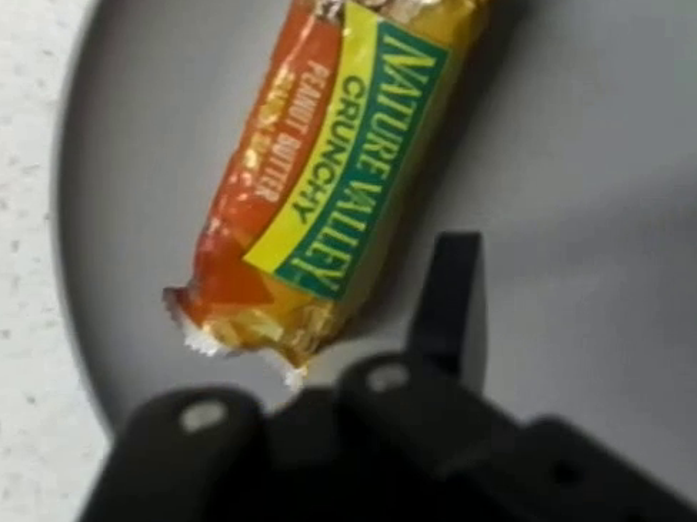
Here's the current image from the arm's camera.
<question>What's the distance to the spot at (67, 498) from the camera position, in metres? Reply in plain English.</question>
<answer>Measured from the camera, the spot at (67, 498) is 0.33 m away.</answer>
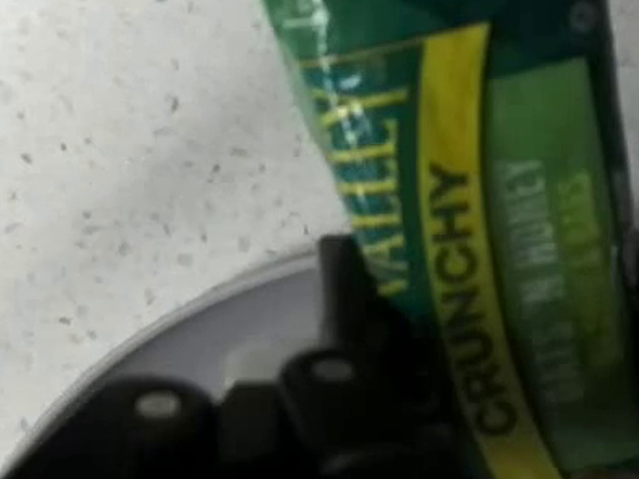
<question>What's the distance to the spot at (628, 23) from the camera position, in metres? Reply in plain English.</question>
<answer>Measured from the camera, the spot at (628, 23) is 0.24 m away.</answer>
